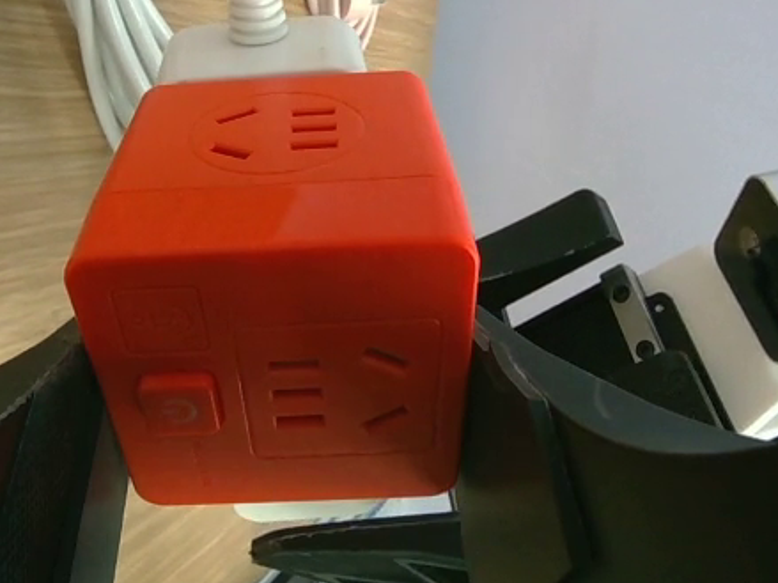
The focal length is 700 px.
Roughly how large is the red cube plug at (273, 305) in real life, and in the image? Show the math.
Real size ≈ 7.6 cm
Opposite edges: (262, 79), (283, 500)
Size in the image = sqrt((283 - 262)^2 + (500 - 79)^2) = 422 px
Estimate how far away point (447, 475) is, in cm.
12.1
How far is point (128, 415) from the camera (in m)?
0.111
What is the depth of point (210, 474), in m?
0.120
